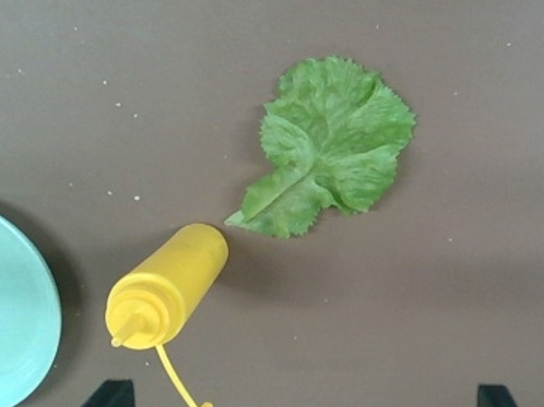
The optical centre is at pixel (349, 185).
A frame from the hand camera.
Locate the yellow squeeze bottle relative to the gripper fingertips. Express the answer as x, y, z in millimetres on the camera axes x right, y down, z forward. (-104, 7, 176)
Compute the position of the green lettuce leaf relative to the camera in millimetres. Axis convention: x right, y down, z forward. (-10, -46, 459)
